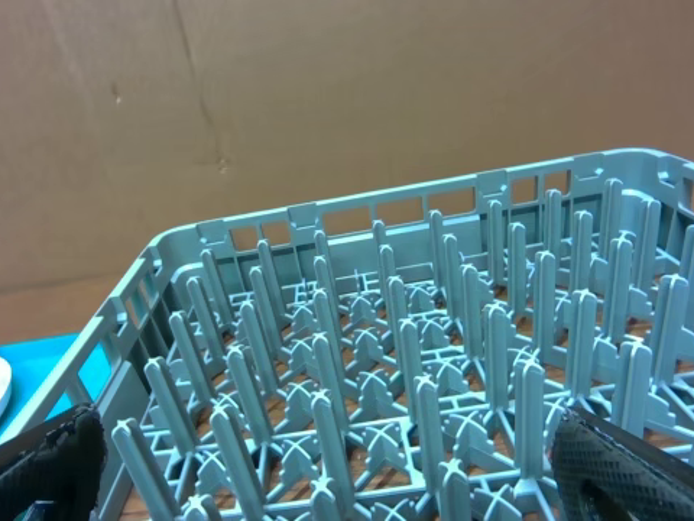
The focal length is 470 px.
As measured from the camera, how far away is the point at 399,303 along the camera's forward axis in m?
0.340

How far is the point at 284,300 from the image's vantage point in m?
0.454

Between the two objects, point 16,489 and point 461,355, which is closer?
point 16,489

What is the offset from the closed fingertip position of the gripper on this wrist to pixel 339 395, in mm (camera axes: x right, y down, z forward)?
(-1, 52, 205)

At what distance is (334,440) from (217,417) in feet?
0.202

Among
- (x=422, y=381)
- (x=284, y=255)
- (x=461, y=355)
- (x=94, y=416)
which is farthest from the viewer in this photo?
(x=284, y=255)

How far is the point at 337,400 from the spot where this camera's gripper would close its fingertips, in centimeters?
21.4

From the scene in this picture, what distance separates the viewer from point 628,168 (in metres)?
0.463

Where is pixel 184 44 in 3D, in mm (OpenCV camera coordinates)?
(-188, -250, 532)

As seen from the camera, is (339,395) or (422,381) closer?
(422,381)

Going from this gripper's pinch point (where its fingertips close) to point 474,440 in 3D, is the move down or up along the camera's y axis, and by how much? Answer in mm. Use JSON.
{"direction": "down", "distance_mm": 74}

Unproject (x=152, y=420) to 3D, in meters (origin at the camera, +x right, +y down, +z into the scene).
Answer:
(-0.144, 0.119, 0.342)

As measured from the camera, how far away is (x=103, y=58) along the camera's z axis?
1.760ft

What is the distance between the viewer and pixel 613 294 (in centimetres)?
33.9

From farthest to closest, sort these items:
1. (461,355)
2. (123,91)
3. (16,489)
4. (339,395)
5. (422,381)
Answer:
1. (123,91)
2. (461,355)
3. (339,395)
4. (422,381)
5. (16,489)

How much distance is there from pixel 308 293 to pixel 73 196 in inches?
14.63

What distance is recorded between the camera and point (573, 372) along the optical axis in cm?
30.1

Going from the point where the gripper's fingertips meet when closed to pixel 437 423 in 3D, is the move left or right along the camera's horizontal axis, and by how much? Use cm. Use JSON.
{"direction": "right", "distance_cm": 5.0}

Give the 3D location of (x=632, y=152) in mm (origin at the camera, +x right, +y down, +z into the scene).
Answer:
(272, -103, 456)

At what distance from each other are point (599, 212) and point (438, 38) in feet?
0.842

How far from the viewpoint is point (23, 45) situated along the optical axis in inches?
20.81

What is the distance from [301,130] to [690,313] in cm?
43.0

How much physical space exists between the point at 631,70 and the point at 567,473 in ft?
1.938

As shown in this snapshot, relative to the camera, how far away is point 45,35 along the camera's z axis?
0.524 meters

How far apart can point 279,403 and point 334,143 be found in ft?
1.113

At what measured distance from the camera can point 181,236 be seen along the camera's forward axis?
1.551 ft

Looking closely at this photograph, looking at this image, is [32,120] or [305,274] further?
[32,120]
